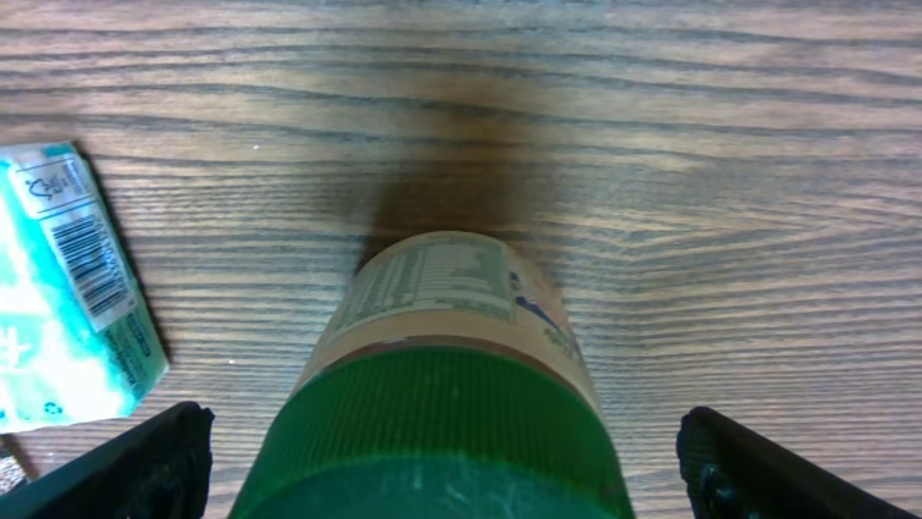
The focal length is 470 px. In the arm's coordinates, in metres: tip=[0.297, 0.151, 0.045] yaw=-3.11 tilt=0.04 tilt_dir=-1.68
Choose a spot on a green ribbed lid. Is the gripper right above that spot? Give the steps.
Green ribbed lid: at (434, 431)
Going straight down, the gripper lands at: (456, 306)
Error right in the picture ≈ -0.003 m
Error up in the picture ≈ 0.024 m, after correcting for the viewing angle (in raw pixels, the point is below the landing spot)
Picture right, in the arm's axes = (cos(yaw), sin(yaw)) = (cos(-3.11), sin(-3.11)) = (-1.000, -0.032)
Picture up, in the arm's axes = (-sin(yaw), cos(yaw)) = (0.032, -1.000)
Move = error right × picture right + error up × picture up = -0.003 × (-1.000, -0.032) + 0.024 × (0.032, -1.000) = (0.004, -0.024) m
New position = tip + move = (0.297, 0.151) + (0.004, -0.024) = (0.301, 0.127) m
Distance to move = √(0.004² + (-0.024)²) = 0.024 m
Lined up (within 0.02 m)? 0.024 ≥ 0.02, so no
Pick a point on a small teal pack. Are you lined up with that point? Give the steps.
Small teal pack: at (81, 352)
Going straight down, the gripper lands at: (456, 306)
Error right in the picture ≈ -0.100 m
Error up in the picture ≈ -0.003 m
Picture right, in the arm's axes = (cos(yaw), sin(yaw)) = (cos(-3.11), sin(-3.11)) = (-1.000, -0.032)
Picture up, in the arm's axes = (-sin(yaw), cos(yaw)) = (0.032, -1.000)
Move = error right × picture right + error up × picture up = -0.100 × (-1.000, -0.032) + (-0.003) × (0.032, -1.000) = (0.100, 0.006) m
New position = tip + move = (0.297, 0.151) + (0.100, 0.006) = (0.397, 0.157) m
Distance to move = √(0.100² + 0.006²) = 0.100 m
Lined up (within 0.02 m)? 0.100 ≥ 0.02, so no
